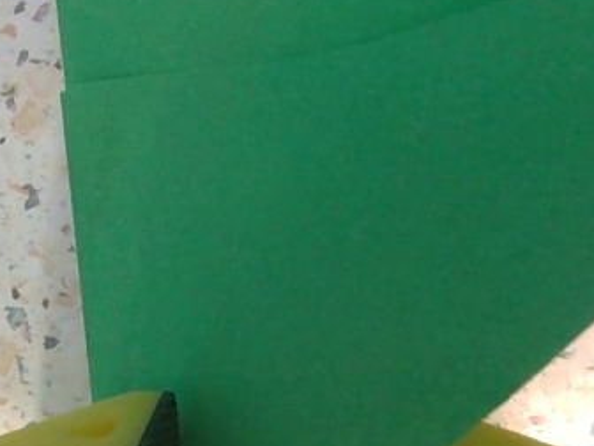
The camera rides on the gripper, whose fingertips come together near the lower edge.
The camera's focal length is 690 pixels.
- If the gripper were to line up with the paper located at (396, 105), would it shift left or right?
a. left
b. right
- b. right
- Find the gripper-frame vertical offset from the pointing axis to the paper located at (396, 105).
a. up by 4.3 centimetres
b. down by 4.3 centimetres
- a. up by 4.3 centimetres
